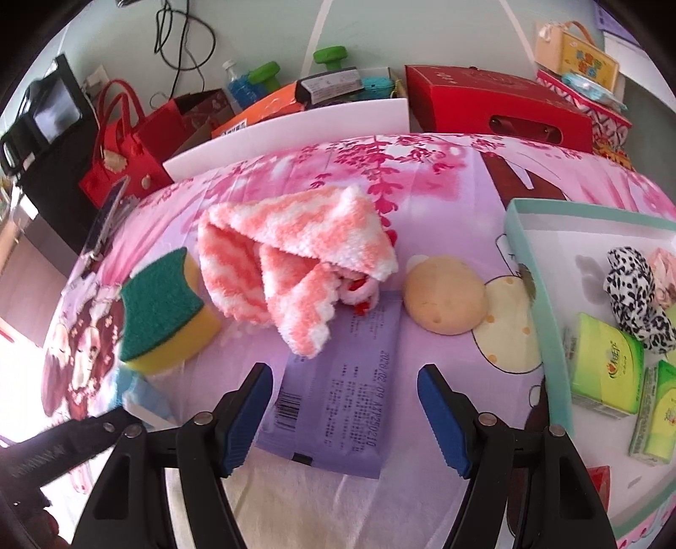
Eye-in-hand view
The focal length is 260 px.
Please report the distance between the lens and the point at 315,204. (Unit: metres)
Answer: 0.125 m
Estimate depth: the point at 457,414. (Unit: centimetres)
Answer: 7.5 cm
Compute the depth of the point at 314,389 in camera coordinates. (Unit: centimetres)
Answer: 11.5 cm
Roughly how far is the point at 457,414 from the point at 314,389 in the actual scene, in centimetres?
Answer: 6.6 cm
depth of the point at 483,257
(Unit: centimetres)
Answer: 15.8 cm
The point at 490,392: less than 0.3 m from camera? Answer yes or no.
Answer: Yes
